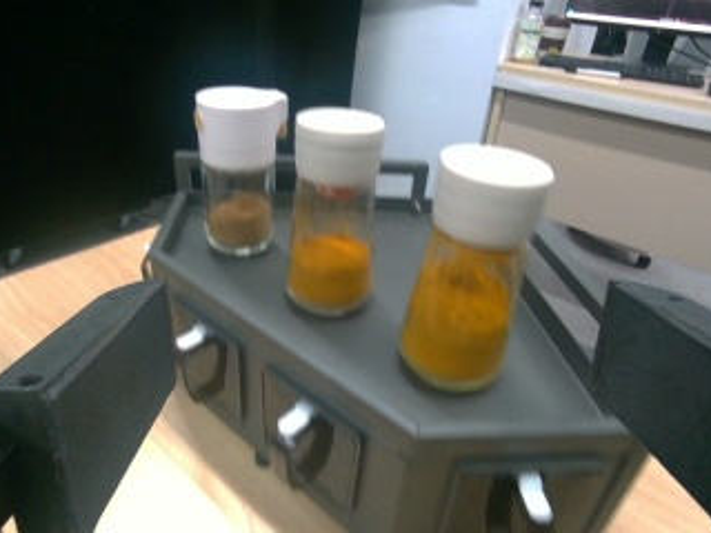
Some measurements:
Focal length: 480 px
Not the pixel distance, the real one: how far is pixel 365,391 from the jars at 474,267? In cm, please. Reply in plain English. Close to 8.9 centimetres.
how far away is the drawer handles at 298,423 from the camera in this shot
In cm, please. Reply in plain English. The camera is 28.4 centimetres from the drawer handles at 298,423.
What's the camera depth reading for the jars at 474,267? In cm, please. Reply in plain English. I'd say 24.4 centimetres.
